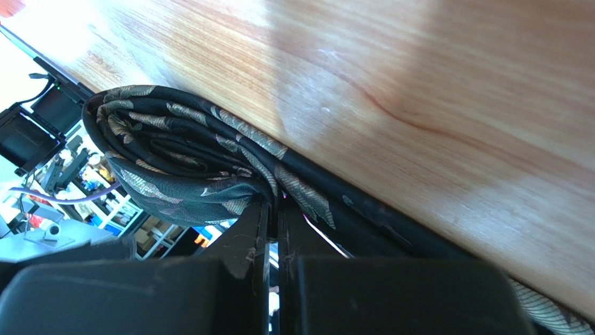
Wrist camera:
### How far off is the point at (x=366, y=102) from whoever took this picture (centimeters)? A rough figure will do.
About 7 cm.

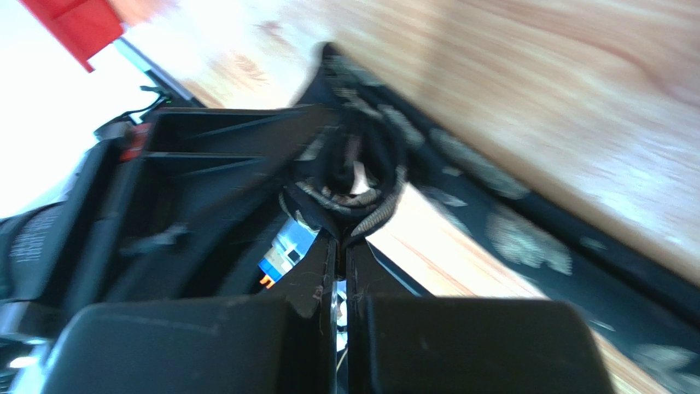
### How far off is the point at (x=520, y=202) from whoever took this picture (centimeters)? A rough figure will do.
About 12 cm.

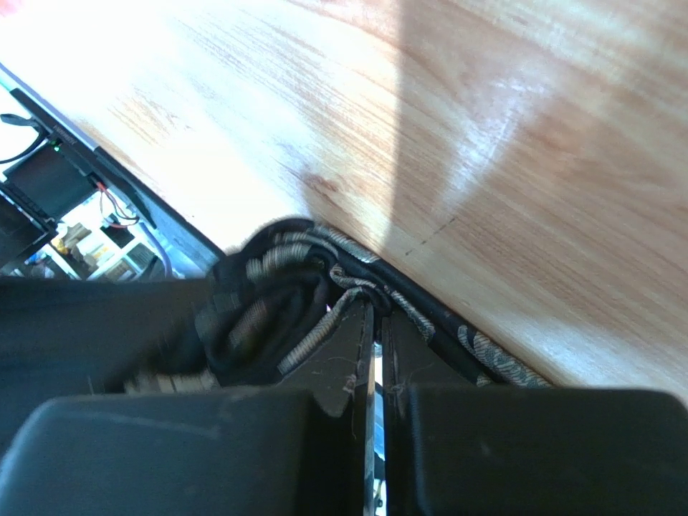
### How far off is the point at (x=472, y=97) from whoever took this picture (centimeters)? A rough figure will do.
About 6 cm.

